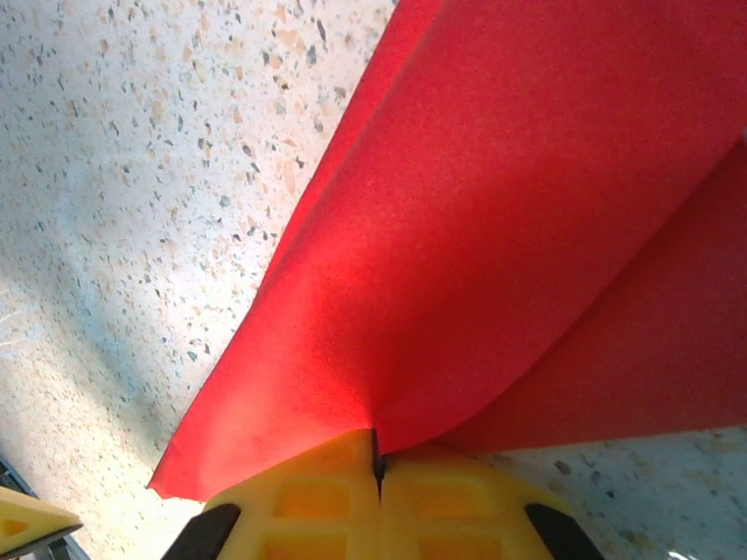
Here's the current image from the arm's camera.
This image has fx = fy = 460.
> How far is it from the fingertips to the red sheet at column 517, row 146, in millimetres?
about 65 millimetres
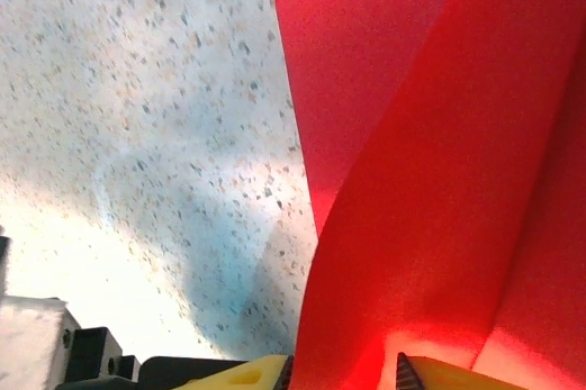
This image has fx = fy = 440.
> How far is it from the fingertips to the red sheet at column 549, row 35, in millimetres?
about 76 millimetres
